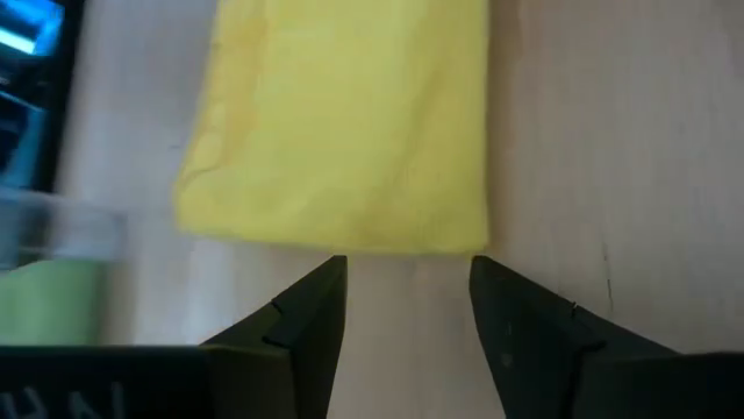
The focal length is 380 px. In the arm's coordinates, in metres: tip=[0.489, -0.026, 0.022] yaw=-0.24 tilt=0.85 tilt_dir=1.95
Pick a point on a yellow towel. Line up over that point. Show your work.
Yellow towel: at (334, 163)
Spot straight below the gripper: (444, 286)
Error right in the picture ≈ -0.029 m
Error up in the picture ≈ 0.043 m
Picture right, in the arm's axes = (cos(yaw), sin(yaw)) = (cos(-0.24), sin(-0.24)) = (0.971, -0.238)
Picture up, in the arm's axes = (-sin(yaw), cos(yaw)) = (0.238, 0.971)
Move = error right × picture right + error up × picture up = -0.029 × (0.971, -0.238) + 0.043 × (0.238, 0.971) = (-0.018, 0.049) m
Goal = tip + move = (0.489, -0.026) + (-0.018, 0.049) = (0.471, 0.023) m
Length of the move = √((-0.018)² + 0.049²) = 0.052 m
Lined up already (within 0.02 m)? 0.052 ≥ 0.02, so no
